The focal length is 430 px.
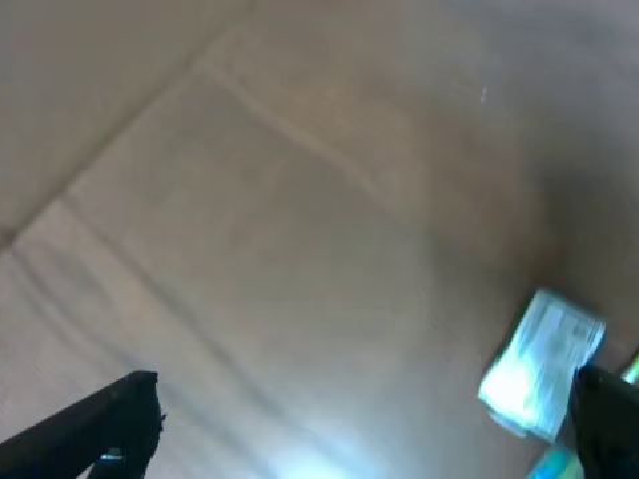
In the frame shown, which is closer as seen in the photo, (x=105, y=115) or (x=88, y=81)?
(x=88, y=81)

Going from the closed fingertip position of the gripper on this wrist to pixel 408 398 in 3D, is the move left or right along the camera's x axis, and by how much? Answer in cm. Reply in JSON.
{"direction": "right", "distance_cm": 6.1}

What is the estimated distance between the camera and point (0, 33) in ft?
1.17

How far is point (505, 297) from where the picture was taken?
1.103 feet

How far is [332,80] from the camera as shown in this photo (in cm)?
44.0

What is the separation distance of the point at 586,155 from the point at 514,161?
0.204 feet

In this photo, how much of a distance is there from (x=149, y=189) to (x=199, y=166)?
5.3cm

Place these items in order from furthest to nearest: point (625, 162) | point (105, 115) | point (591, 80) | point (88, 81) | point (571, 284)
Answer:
point (105, 115), point (88, 81), point (591, 80), point (625, 162), point (571, 284)

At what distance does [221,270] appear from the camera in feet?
1.30

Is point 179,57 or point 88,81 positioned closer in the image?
point 88,81

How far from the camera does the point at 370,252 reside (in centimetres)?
37.2

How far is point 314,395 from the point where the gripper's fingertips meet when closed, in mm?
264

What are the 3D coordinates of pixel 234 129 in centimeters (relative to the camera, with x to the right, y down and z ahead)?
(-8.4, -11.0, 44.3)

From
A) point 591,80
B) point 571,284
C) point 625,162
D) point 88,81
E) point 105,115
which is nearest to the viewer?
point 571,284

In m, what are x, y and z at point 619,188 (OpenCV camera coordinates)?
(0.255, -0.044, 0.344)

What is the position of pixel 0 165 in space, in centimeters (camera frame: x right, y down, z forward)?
(-28.5, -6.6, 41.1)

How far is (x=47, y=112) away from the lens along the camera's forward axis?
41.3cm

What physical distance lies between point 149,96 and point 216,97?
0.246 feet

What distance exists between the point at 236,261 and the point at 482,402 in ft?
0.78

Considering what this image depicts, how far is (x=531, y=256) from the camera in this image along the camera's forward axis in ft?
1.12

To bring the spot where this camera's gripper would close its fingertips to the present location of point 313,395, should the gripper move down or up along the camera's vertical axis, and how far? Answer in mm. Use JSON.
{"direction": "down", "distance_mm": 90}

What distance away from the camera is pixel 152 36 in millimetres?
443

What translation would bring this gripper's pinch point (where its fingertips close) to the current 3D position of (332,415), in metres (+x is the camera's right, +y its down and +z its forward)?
(0.003, 0.103, 0.241)

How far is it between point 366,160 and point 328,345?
17.1 centimetres

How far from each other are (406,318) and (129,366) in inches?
9.45

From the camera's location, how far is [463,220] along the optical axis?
14.33 inches

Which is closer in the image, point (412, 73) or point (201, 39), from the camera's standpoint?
point (412, 73)
